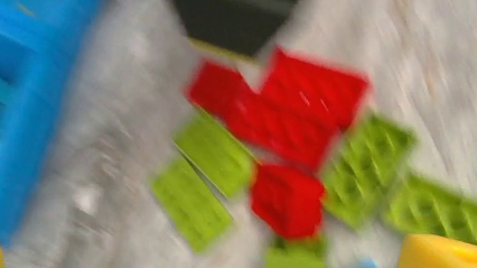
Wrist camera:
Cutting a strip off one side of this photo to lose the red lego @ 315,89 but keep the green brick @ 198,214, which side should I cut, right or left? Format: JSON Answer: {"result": "right"}
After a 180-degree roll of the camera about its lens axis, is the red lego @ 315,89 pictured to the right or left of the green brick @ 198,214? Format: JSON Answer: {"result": "left"}
